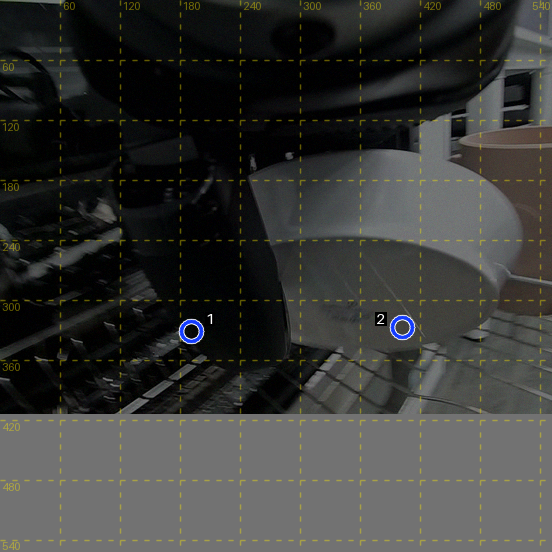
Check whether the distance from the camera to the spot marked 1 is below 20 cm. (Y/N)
Y.

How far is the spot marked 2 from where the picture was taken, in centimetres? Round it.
Approx. 14 cm.

